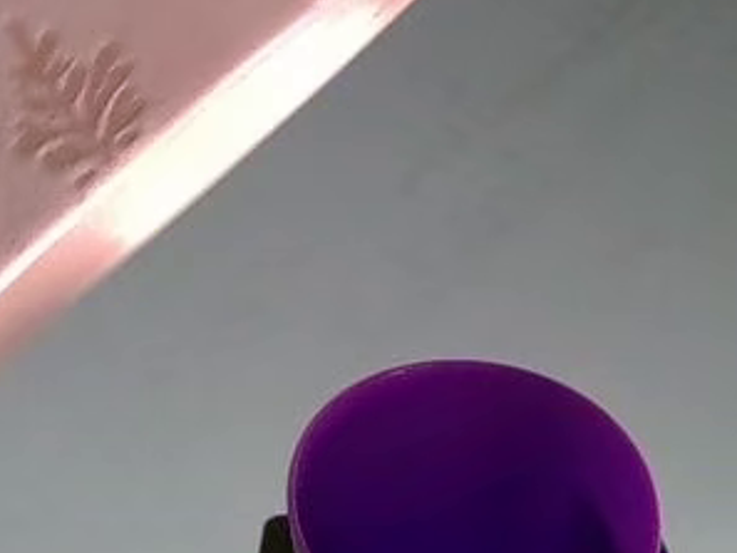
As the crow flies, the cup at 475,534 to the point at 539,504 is 1.2 cm.
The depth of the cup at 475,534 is 16.2 cm.
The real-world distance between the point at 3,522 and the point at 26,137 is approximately 50.8 cm.
